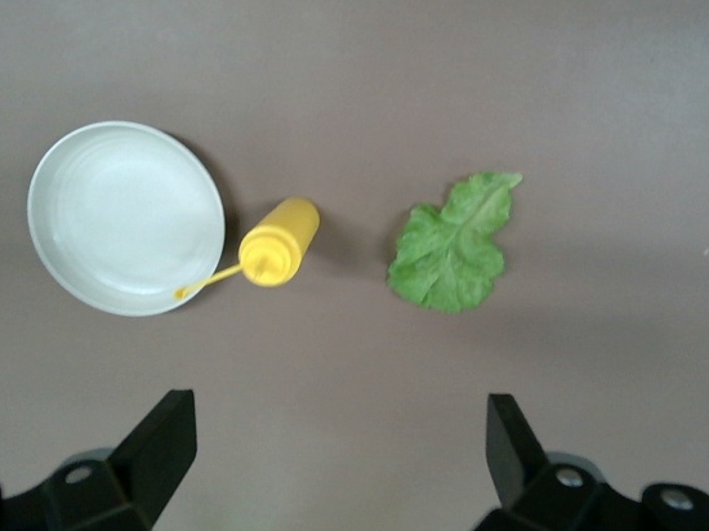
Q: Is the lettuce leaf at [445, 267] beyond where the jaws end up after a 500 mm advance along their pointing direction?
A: no
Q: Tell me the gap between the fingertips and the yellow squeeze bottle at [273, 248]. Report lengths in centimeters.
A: ~22 cm
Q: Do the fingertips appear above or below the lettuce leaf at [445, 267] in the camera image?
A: below
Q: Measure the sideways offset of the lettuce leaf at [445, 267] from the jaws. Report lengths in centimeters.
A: 8 cm to the right
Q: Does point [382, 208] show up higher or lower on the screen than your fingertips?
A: higher
